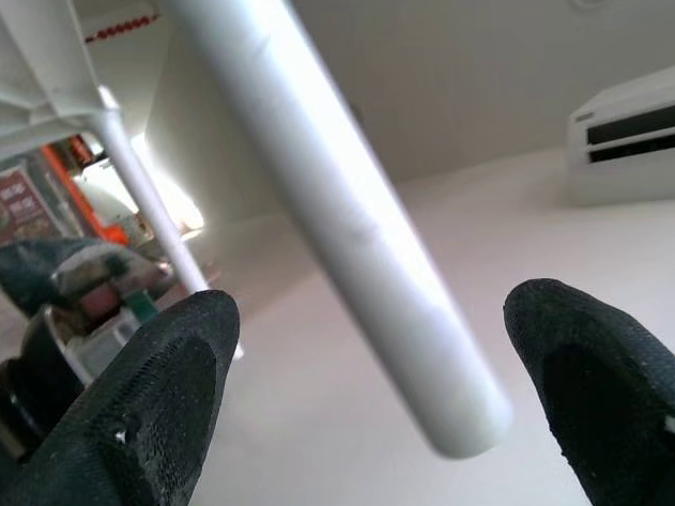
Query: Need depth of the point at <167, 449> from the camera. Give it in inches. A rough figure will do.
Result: 3 in
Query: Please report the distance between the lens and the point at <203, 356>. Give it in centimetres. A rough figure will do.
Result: 8 cm
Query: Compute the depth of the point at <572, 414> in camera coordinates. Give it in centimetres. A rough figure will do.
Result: 8 cm
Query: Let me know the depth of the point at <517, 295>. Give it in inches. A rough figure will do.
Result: 4 in
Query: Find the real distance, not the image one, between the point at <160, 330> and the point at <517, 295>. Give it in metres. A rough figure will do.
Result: 0.08 m
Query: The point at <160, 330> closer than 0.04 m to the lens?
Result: No
